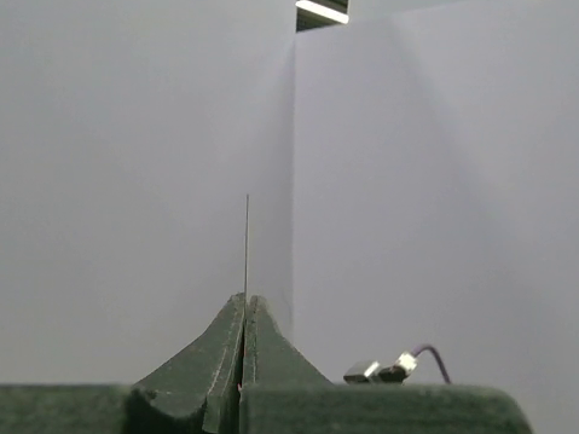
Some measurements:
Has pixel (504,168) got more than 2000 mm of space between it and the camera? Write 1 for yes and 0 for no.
0
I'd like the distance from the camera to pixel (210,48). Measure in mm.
786 mm.
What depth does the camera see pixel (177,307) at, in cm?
76.6 cm.
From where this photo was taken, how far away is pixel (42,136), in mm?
572 mm.
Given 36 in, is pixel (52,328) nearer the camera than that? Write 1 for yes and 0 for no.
1
